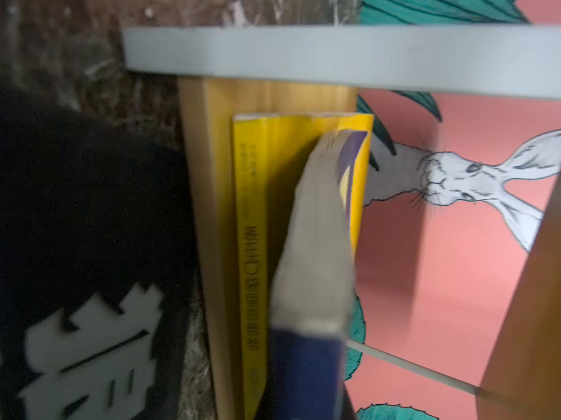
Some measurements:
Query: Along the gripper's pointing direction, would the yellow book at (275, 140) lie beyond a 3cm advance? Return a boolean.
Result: True
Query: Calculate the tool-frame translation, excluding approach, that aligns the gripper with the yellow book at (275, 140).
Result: 0.3in left, then 2.5in up
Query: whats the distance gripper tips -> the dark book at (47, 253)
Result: 3.1in
